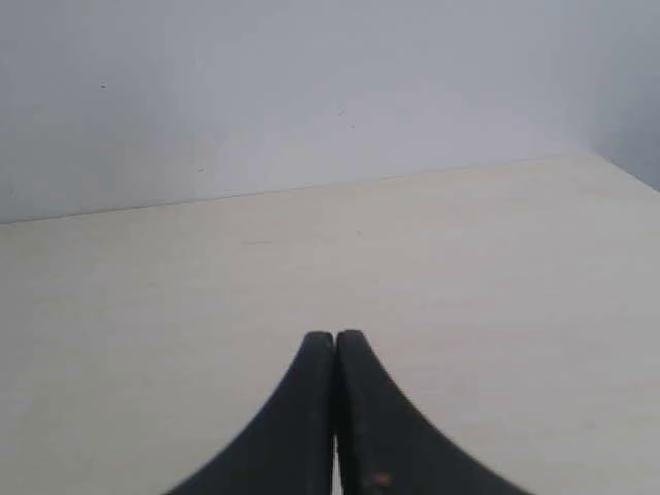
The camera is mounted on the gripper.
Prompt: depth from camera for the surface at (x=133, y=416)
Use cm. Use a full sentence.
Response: The distance between the lens and the surface at (x=133, y=416) is 34.9 centimeters.

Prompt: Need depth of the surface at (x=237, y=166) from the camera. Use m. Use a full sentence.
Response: The depth of the surface at (x=237, y=166) is 0.666 meters.

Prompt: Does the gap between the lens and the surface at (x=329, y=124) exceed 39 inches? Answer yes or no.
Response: No

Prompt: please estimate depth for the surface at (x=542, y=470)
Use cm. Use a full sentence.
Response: Along the camera's viewing axis, the surface at (x=542, y=470) is 28.4 centimeters out.

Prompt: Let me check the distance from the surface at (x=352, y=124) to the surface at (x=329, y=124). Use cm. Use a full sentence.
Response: The estimated distance from the surface at (x=329, y=124) to the surface at (x=352, y=124) is 2.9 centimeters.

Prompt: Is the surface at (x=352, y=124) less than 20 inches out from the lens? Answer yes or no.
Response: No

